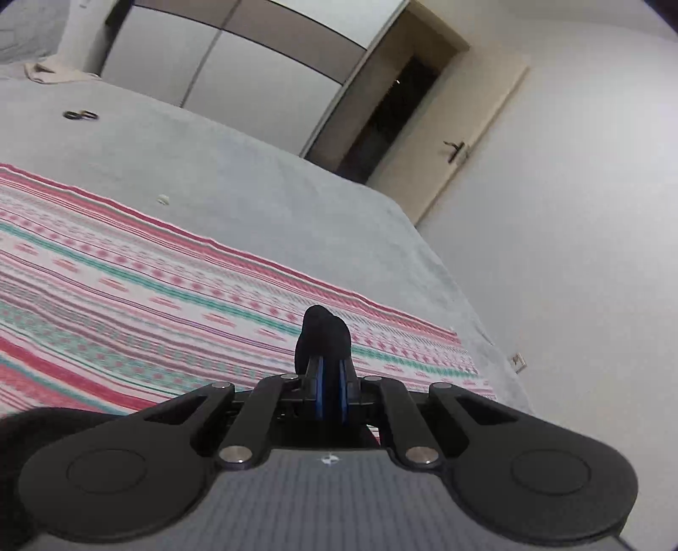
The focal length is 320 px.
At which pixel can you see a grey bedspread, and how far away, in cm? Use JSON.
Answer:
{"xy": [263, 178], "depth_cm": 78.8}

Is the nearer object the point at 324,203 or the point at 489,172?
the point at 324,203

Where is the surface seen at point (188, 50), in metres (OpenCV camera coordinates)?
(-0.800, -1.324, 1.271)

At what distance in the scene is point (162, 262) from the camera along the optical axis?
356mm

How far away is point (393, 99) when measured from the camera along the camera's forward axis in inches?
110.40

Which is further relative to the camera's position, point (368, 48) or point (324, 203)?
point (368, 48)

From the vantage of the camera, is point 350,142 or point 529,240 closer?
point 529,240

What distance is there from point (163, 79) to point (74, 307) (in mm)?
1797

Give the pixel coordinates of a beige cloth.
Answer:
(51, 72)

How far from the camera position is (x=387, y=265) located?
0.754 metres

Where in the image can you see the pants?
[324,331]

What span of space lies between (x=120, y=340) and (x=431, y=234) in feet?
5.980

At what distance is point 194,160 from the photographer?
2.159ft

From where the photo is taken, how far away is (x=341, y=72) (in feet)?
4.905

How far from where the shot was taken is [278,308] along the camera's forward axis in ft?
1.376

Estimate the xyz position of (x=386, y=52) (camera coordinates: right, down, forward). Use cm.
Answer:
(57.2, -234.8, 250.8)

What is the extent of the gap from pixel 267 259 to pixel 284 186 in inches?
15.76

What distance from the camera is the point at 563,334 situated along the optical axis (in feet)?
3.224

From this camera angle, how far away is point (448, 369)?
1.726 feet

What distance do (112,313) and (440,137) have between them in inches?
84.70
